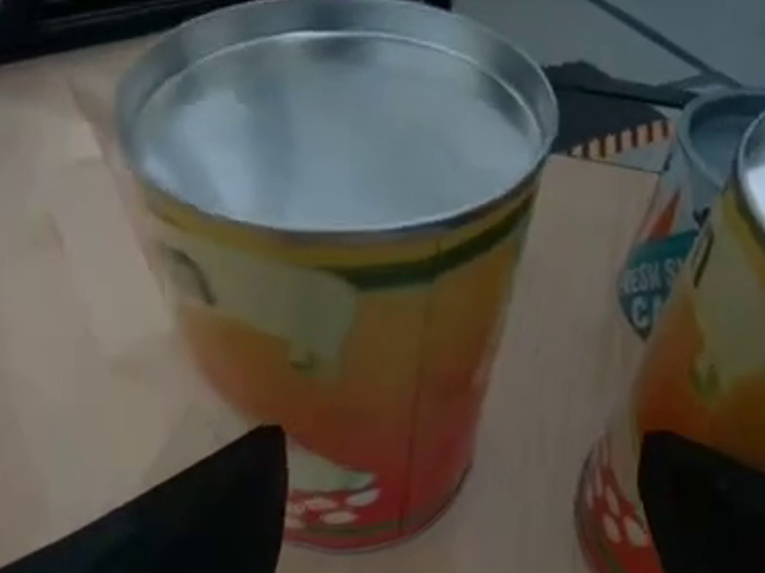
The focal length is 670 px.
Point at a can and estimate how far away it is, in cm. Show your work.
Position in the image: (716, 116)
Edges: (618, 307), (739, 90)
Size in pixels = √((739 - 618)² + (307 - 90)²) = 248 px
True size ≈ 7.5 cm
Depth = focal length × true size / size in pixels = 670 × 7.5 / 248 = 20.3 cm
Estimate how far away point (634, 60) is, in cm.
237.9
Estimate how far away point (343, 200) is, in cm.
9.7
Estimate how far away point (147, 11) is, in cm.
60.6
